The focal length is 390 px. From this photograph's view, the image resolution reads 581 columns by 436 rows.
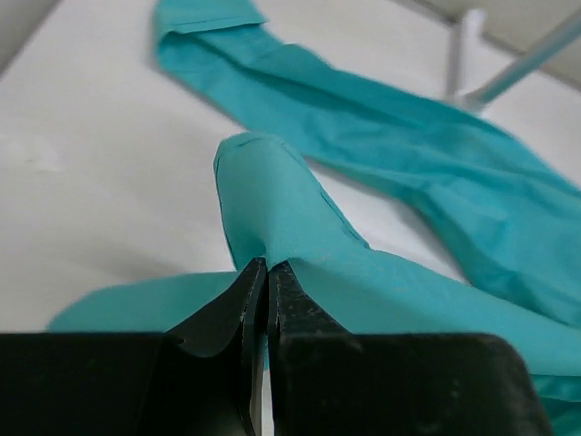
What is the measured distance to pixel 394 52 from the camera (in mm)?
562

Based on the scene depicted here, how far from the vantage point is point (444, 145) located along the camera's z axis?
513 mm

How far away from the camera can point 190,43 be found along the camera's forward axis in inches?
18.75

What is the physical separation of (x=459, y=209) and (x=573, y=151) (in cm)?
27.4

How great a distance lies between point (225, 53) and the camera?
48.2cm

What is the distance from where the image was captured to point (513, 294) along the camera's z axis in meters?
0.46

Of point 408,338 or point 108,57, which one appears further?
point 108,57

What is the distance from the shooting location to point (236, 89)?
18.60 inches

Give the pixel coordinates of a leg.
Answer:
(270, 204)

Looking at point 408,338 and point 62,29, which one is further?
point 62,29

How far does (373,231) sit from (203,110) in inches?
9.62

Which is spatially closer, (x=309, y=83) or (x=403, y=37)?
(x=309, y=83)

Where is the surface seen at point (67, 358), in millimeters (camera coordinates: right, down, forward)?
(-19, 12, 32)

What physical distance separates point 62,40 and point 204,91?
168 millimetres

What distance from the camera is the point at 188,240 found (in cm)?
40.3

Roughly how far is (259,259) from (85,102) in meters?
0.38

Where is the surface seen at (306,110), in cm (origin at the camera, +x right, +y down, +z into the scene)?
(2.0, -13.4, 48.9)

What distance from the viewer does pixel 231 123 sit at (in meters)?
0.46
